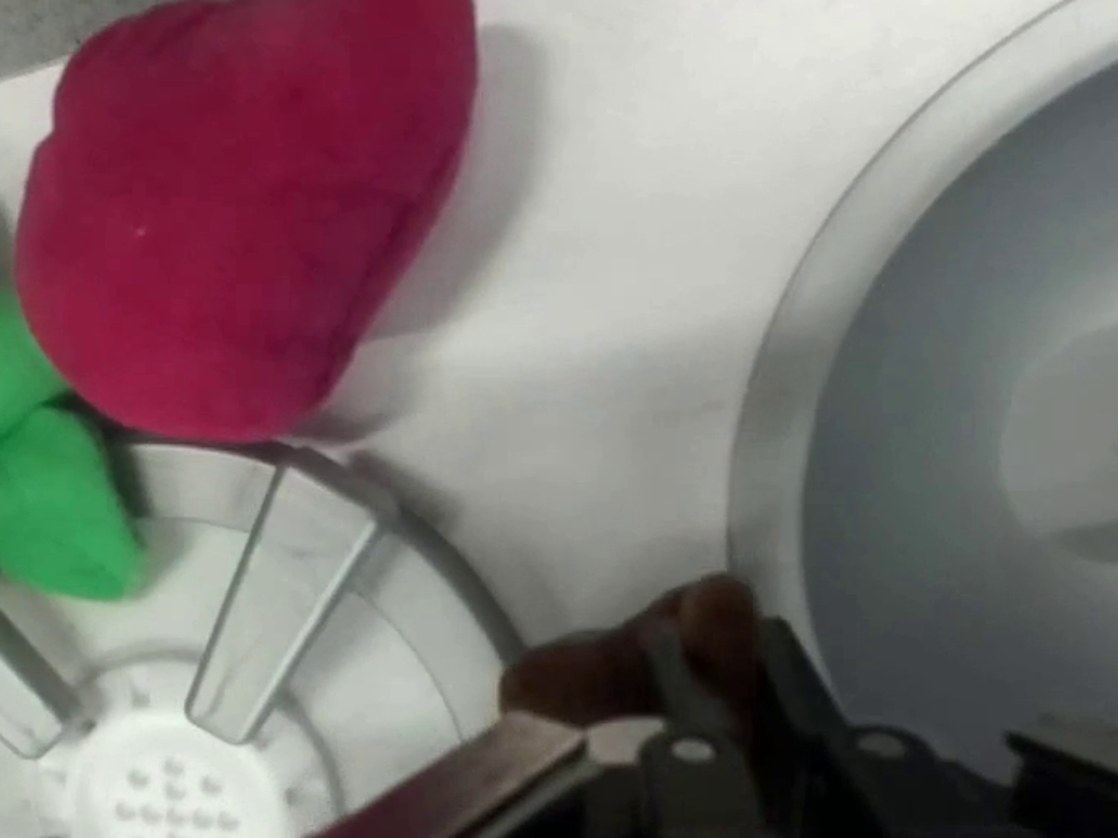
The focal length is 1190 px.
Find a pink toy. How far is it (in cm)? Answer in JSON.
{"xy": [243, 163], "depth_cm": 15.2}
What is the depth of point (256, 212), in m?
0.153
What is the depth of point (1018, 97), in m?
0.170
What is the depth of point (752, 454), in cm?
18.7
